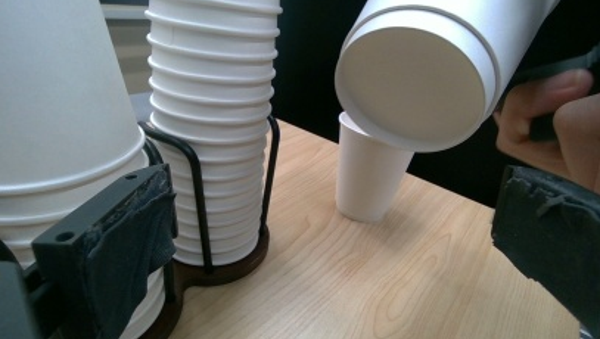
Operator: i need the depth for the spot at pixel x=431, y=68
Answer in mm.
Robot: 111 millimetres
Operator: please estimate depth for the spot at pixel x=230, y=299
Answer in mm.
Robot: 257 millimetres
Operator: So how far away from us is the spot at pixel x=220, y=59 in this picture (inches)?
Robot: 7.5 inches
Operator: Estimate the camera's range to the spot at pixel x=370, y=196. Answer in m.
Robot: 0.345 metres
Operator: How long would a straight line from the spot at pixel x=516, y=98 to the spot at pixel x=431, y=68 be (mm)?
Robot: 79 millimetres
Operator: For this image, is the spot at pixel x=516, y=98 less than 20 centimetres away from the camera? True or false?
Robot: True
